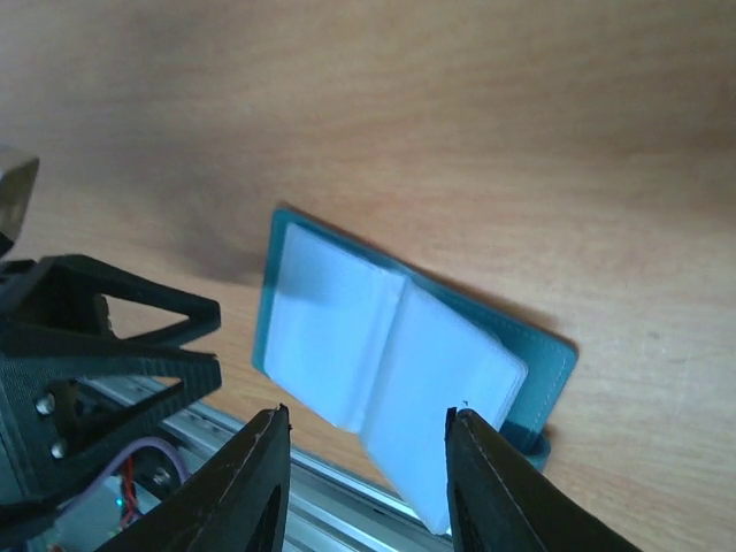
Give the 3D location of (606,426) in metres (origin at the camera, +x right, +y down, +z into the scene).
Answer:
(0.091, 0.058, 0.169)

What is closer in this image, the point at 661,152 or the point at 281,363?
the point at 661,152

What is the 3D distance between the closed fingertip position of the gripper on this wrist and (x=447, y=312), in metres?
0.09

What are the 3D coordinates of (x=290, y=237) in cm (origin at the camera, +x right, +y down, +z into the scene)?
(-3.7, -1.8, 22.8)

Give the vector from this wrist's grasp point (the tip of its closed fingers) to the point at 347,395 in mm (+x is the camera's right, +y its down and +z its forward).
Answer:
(-9, 28, 134)

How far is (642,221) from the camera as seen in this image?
0.480ft

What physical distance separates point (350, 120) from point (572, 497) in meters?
0.19

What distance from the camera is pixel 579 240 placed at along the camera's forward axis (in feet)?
0.52

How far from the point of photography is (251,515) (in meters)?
0.07

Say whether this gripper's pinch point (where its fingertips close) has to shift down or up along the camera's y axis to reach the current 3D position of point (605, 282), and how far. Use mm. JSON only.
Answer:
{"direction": "up", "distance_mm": 30}

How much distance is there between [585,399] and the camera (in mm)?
171

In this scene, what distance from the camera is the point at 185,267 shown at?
304 millimetres

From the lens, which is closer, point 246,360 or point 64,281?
point 64,281

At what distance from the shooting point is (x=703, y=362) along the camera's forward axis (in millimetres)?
146

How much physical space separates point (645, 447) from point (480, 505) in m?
0.13

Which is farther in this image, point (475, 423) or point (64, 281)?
point (64, 281)

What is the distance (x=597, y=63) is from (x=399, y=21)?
76 millimetres

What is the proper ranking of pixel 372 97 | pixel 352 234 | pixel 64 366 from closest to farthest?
pixel 64 366, pixel 372 97, pixel 352 234

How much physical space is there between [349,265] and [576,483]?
13.1 cm

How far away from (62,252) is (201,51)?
276mm

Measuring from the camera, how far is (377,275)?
0.658 ft

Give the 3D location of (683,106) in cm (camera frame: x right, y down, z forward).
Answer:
(9.5, -4.9, 13.3)

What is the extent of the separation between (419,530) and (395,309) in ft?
0.46

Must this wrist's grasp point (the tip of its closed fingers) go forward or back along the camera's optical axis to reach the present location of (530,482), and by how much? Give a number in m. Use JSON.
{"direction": "back", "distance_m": 0.032}

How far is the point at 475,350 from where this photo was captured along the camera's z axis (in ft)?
0.57

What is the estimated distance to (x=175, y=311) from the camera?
0.23m

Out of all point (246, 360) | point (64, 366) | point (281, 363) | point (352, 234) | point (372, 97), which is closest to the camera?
point (64, 366)
